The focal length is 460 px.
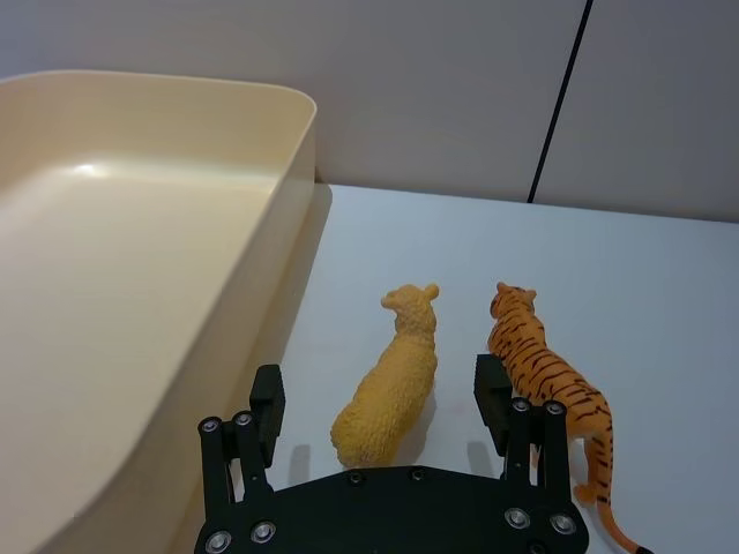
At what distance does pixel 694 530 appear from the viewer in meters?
0.195

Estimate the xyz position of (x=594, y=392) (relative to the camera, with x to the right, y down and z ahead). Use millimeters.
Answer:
(90, 46, 180)

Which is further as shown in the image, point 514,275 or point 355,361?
point 514,275

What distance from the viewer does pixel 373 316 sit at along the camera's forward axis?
11.08 inches

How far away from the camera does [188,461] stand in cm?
18.1

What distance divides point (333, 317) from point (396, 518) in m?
0.181

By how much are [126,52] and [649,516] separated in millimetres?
440

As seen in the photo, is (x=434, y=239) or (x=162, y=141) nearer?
(x=434, y=239)

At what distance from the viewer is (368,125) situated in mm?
360

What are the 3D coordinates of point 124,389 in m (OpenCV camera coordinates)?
(-0.134, 0.061, 0.248)

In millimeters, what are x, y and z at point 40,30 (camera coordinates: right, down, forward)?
(-247, -186, 340)

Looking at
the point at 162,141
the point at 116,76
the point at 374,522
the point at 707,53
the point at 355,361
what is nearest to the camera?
the point at 374,522

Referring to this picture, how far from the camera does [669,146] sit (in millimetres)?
338

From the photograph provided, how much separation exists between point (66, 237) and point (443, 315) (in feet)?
0.913

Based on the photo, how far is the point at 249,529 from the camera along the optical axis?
0.102m

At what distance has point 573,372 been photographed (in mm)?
186

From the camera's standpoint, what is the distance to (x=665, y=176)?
0.355m

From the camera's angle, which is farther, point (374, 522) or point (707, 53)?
point (707, 53)

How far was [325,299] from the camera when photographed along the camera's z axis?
11.43 inches

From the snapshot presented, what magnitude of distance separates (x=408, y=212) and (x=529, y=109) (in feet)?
0.386

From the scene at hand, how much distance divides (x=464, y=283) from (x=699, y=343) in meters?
0.145

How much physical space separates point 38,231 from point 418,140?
29.6cm

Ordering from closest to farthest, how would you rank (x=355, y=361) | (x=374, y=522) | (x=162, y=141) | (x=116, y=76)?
1. (x=374, y=522)
2. (x=355, y=361)
3. (x=116, y=76)
4. (x=162, y=141)
